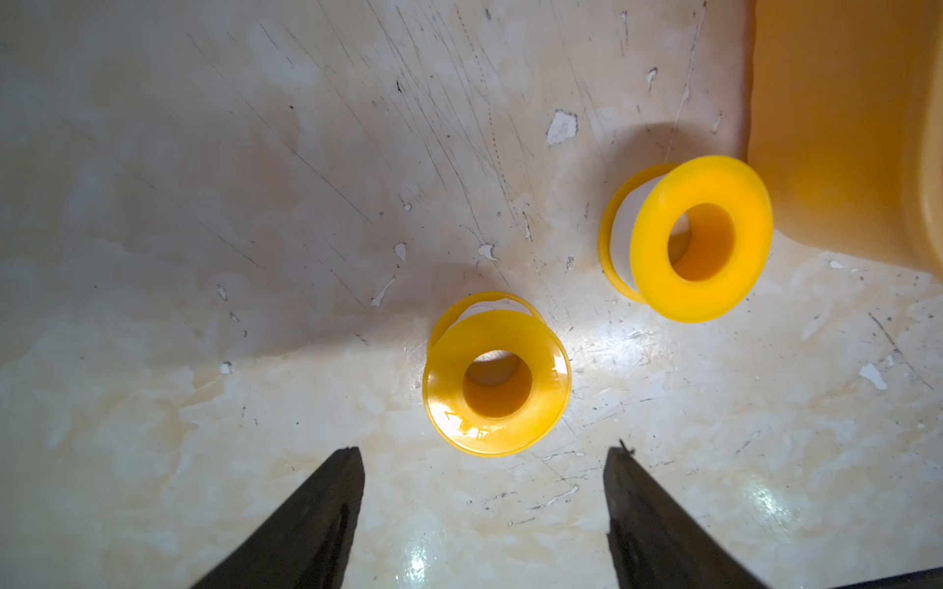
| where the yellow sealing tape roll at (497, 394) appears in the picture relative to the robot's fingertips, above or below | above |
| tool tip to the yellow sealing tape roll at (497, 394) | 0.05 metres |
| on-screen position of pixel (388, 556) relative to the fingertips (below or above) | below |
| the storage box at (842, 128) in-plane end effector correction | right 0.11 metres and up 0.08 metres |
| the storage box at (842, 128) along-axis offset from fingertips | 0.05 metres |
